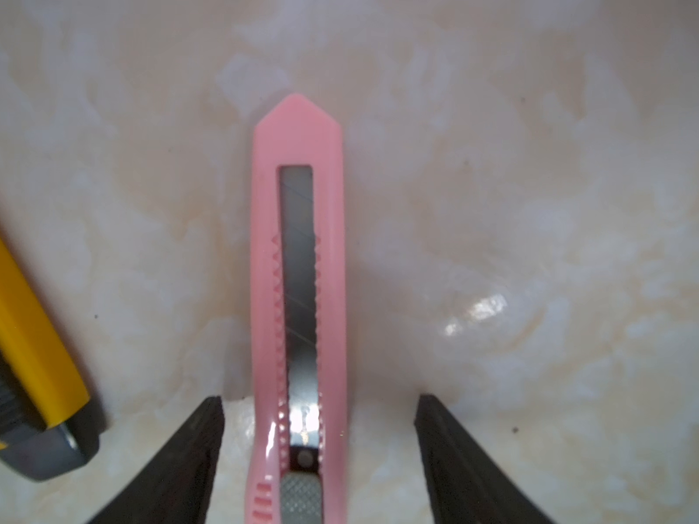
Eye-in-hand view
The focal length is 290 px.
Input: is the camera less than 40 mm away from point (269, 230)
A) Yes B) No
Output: B)
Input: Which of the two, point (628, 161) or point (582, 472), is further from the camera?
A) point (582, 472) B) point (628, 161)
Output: A)
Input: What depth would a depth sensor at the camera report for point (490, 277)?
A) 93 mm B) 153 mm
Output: A)
